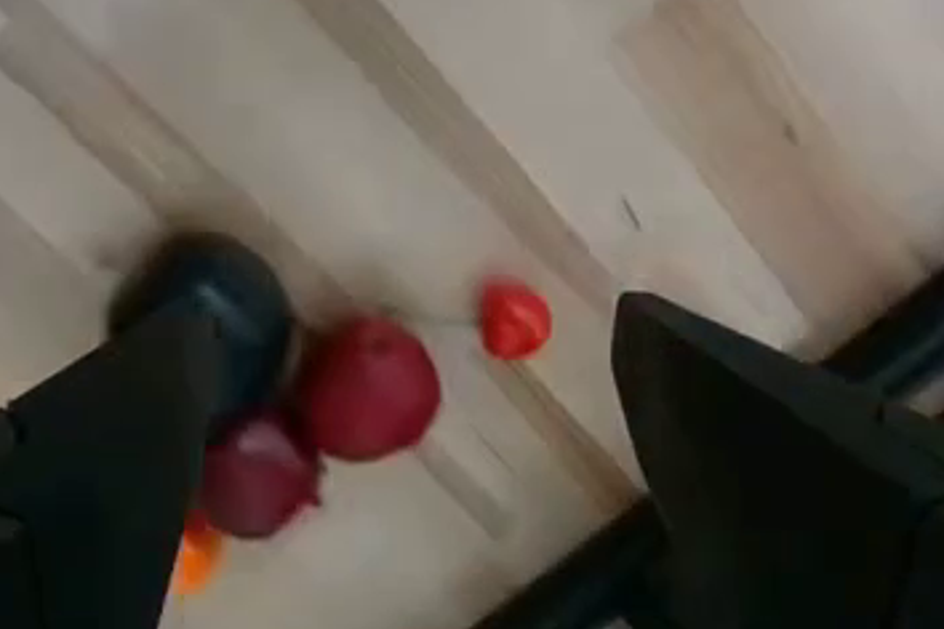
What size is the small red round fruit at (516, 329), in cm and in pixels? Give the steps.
True span ~ 2.6 cm
Opposite edges: (516, 281), (516, 358)
Span in pixels = 358 - 281 = 77 px
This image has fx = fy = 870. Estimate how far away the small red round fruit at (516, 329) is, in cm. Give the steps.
Depth = focal length * true span / span in pixels = 870 * 2.6 / 77 = 29.4 cm
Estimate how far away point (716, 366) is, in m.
0.083
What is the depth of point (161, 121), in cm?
27.3
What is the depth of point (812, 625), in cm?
7.0
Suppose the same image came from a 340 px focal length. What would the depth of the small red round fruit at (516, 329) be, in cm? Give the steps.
Depth = focal length * true span / span in pixels = 340 * 2.6 / 77 = 11.5 cm
